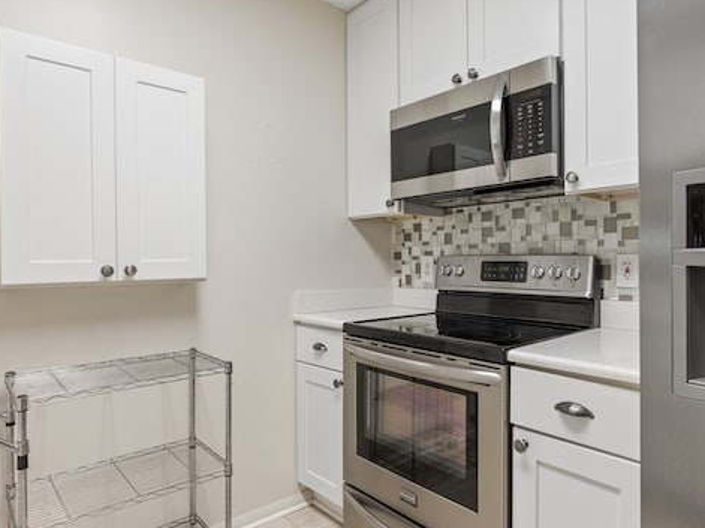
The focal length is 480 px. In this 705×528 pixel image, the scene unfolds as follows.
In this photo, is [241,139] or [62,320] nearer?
[62,320]

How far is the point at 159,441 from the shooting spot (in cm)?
190

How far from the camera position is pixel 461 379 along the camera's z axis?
1436 millimetres

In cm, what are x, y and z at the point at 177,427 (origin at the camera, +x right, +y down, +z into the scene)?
(-68, 64, 195)

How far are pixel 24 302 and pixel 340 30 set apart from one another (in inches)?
72.0

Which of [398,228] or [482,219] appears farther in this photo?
[398,228]

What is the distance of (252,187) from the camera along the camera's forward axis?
2136 millimetres

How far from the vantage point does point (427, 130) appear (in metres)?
1.94

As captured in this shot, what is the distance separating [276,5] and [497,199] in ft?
4.37

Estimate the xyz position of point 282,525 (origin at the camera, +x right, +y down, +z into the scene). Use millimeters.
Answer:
(-299, 1128, 2115)

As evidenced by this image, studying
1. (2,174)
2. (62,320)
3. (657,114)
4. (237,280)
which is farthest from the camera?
(237,280)

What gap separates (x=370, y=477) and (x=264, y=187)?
128 centimetres

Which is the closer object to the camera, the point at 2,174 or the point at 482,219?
the point at 2,174

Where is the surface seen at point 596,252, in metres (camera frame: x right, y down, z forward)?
(0.92, -0.05, 1.78)

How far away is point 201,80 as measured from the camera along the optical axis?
181 centimetres

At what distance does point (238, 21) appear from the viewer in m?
2.10

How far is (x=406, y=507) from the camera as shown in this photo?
65.2 inches

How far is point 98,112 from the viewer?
1.58 meters

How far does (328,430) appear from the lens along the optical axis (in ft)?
6.79

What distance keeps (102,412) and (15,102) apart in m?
1.05

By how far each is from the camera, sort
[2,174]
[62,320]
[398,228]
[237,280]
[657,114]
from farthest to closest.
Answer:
[398,228], [237,280], [62,320], [2,174], [657,114]

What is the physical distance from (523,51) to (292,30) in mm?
1121

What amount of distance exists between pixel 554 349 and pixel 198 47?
1756 millimetres
